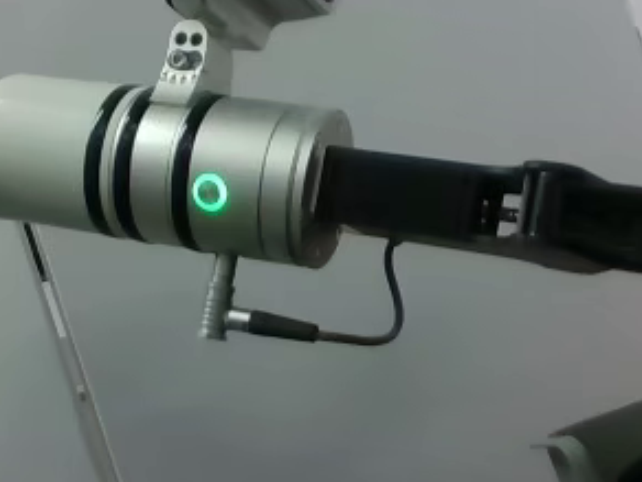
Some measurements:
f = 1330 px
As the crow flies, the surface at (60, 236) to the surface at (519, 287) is 27 centimetres.
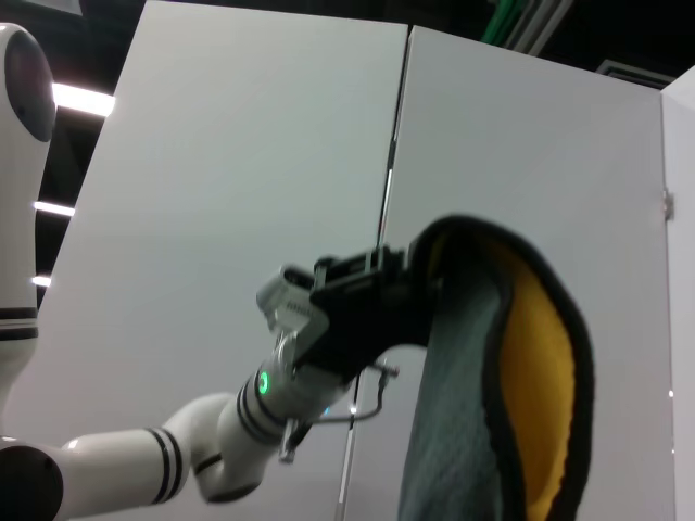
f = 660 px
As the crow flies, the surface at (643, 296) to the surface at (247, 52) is 62 centimetres.
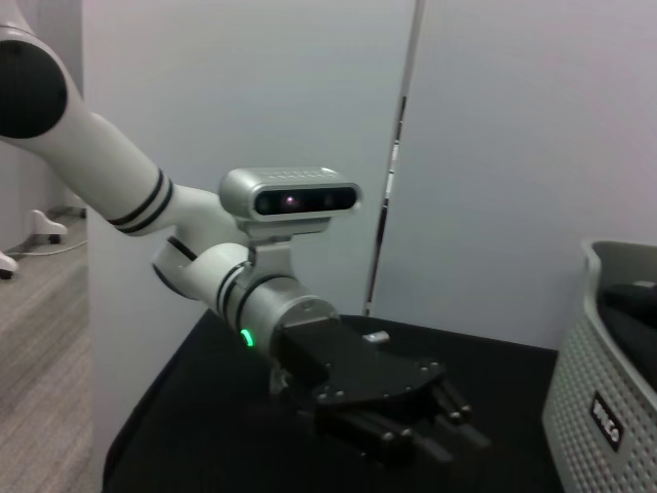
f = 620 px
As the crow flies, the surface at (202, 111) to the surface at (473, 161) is 31 centimetres.
